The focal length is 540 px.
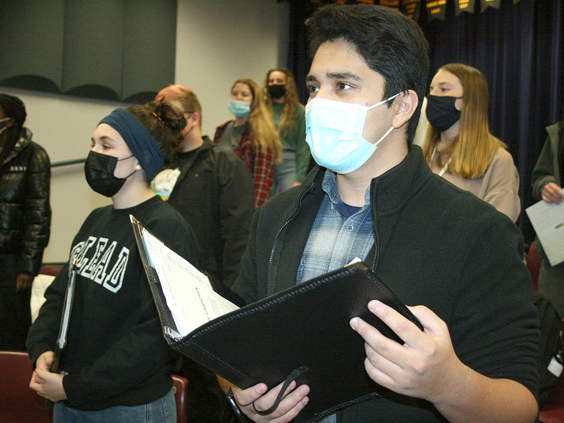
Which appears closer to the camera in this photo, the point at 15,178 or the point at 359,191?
the point at 359,191

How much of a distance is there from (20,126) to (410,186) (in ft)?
12.4

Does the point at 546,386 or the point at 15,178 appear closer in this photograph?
the point at 546,386

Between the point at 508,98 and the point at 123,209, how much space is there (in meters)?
5.10

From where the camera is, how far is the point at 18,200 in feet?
13.3

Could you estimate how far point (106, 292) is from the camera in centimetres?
206

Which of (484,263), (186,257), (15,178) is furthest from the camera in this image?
(15,178)

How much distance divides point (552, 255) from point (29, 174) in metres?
3.69

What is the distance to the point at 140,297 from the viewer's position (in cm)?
208

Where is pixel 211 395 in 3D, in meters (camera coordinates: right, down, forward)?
(-0.44, 1.15, 3.40)

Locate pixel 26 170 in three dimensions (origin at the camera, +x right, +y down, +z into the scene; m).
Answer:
(-1.92, -0.31, 4.10)

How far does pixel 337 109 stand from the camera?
1.47m

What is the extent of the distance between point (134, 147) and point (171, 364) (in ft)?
3.05

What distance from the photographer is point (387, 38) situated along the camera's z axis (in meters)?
1.37

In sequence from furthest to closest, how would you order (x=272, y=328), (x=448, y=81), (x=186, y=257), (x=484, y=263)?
1. (x=448, y=81)
2. (x=186, y=257)
3. (x=484, y=263)
4. (x=272, y=328)

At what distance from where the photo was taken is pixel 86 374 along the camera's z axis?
1.94 meters

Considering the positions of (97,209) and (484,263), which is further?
(97,209)

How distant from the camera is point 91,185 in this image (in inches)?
91.7

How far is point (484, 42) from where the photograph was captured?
6.16 m

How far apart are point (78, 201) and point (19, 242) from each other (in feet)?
6.85

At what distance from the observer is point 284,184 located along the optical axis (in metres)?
5.10

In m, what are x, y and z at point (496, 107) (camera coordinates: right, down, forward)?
(2.44, -1.18, 6.13)

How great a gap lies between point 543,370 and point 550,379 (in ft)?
0.26
